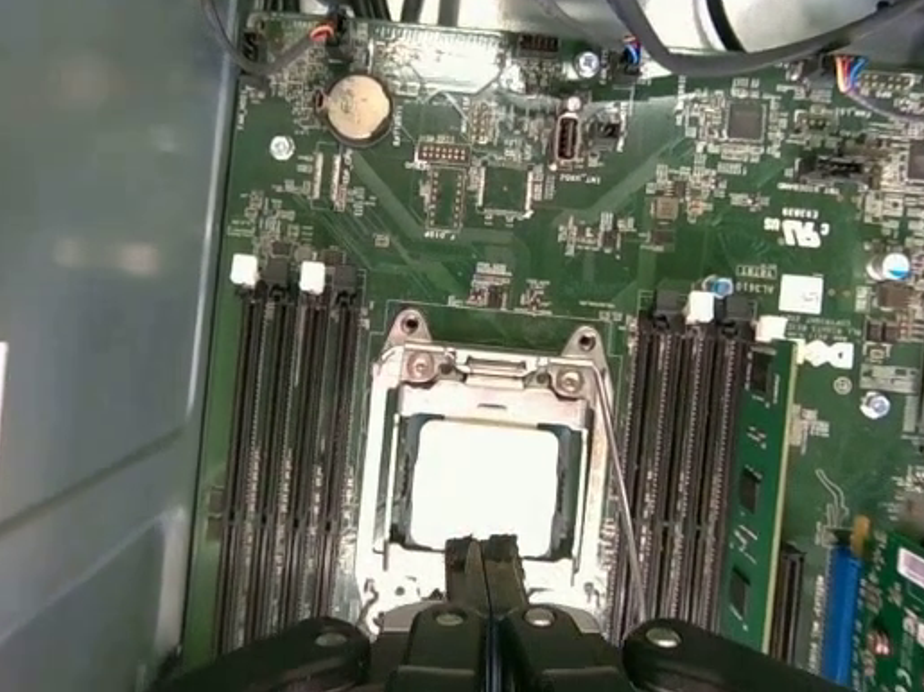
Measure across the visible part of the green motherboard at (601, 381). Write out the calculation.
Physical size ≈ 17.9 cm
Opposite edges: (599, 617), (604, 51)
Apparent size = √((604 - 599)² + (617 - 51)²) = 566 px
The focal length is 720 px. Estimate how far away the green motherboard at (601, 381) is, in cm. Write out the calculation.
Distance = focal length × physical size / apparent size = 720 × 17.9 / 566 = 22.8 cm
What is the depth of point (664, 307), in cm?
20.6
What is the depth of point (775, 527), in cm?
19.1
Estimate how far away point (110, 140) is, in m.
0.16
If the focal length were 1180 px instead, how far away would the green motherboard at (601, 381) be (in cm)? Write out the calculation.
Distance = focal length × physical size / apparent size = 1180 × 17.9 / 566 = 37.3 cm
